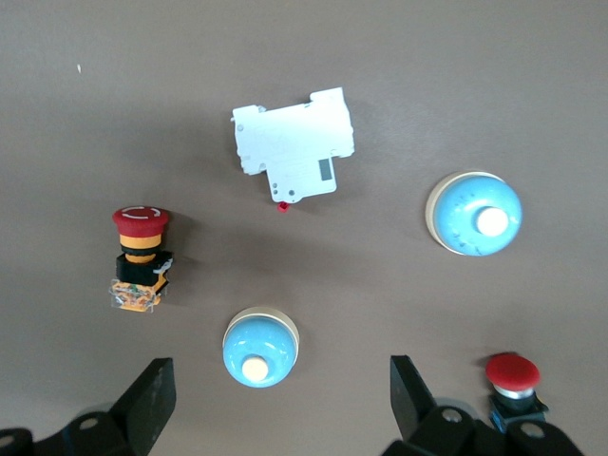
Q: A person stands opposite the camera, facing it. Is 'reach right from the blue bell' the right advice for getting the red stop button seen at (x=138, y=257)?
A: yes
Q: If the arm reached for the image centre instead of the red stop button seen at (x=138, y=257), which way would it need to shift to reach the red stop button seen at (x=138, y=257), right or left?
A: left
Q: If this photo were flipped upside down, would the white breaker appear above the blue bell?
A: no
